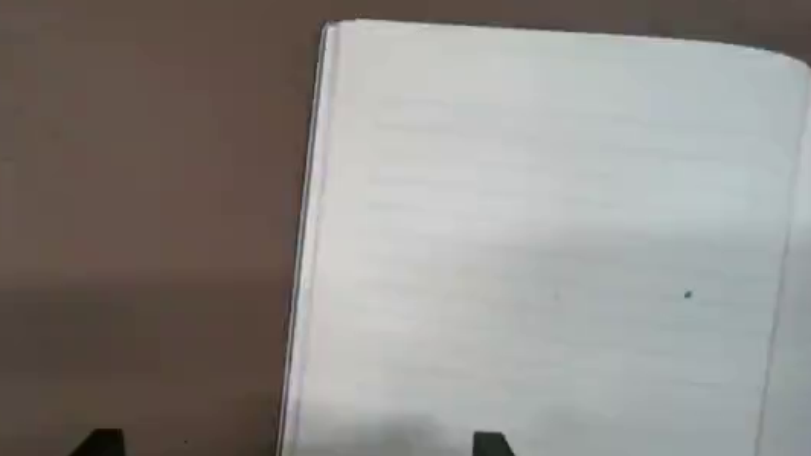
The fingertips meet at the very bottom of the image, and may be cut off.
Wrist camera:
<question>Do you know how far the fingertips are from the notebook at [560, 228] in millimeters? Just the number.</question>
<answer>97</answer>
